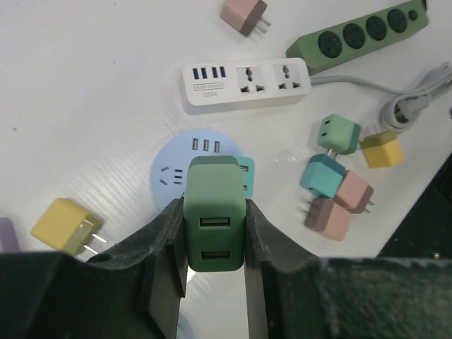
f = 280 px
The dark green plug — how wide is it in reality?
Approximately 2.5 centimeters
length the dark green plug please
Approximately 5.6 centimeters
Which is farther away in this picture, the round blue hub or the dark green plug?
The round blue hub
